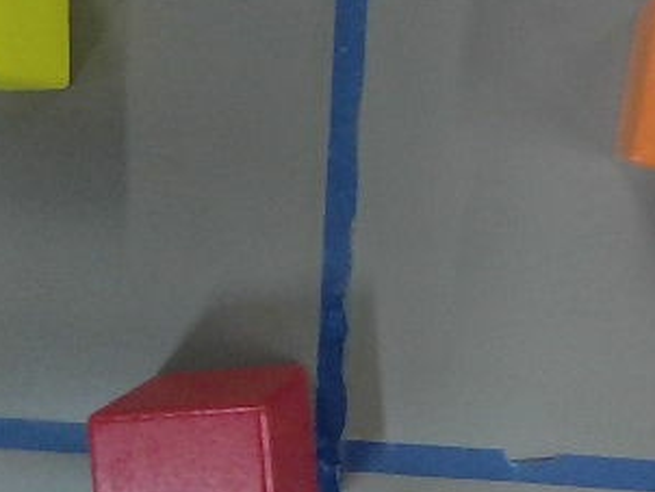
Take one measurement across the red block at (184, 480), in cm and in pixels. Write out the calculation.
Real size ≈ 6.3 cm
Endpoints: (95, 487), (316, 472)
Size in pixels = √((316 − 95)² + (487 − 472)²) = 222 px
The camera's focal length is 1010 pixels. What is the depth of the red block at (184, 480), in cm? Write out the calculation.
Depth = focal length × real size ÷ size in pixels = 1010 × 6.3 ÷ 222 = 28.7 cm
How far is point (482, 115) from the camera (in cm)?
30.6
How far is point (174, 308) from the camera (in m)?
0.312
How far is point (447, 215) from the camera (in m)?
0.307
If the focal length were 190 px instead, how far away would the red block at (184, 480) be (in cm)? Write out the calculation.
Depth = focal length × real size ÷ size in pixels = 190 × 6.3 ÷ 222 = 5.4 cm
